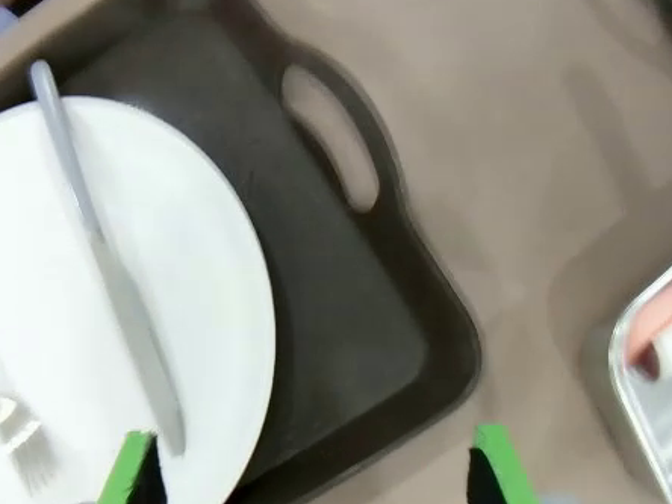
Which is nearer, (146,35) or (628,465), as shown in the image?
(628,465)

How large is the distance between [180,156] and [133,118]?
0.035 metres

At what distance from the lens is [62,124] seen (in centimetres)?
26.0

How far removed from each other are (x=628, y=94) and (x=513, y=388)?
19.1 cm

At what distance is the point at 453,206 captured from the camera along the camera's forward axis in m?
0.284

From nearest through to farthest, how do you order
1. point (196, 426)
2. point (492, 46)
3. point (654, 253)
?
point (196, 426), point (654, 253), point (492, 46)

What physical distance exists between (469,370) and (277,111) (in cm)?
16.8

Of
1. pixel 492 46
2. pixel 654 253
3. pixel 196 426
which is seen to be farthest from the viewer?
pixel 492 46

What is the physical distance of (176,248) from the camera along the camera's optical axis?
26.2 centimetres

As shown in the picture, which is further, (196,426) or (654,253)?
(654,253)

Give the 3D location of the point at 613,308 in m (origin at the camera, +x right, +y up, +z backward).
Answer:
(0.153, -0.029, -0.275)

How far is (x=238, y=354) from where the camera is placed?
9.82 inches

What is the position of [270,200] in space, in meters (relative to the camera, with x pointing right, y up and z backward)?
(-0.034, 0.027, -0.281)

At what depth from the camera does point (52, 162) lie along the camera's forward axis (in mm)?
269

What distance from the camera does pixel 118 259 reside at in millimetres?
263

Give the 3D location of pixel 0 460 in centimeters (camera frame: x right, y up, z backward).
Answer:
(-18.3, -11.2, -24.5)

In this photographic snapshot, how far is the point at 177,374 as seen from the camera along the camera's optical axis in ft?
0.837

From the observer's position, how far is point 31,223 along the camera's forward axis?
267mm

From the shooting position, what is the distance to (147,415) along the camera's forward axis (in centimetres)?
25.4

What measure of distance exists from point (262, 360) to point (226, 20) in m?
0.191

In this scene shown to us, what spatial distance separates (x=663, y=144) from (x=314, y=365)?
0.245 metres

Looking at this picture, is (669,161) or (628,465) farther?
(669,161)

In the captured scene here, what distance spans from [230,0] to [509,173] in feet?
0.591
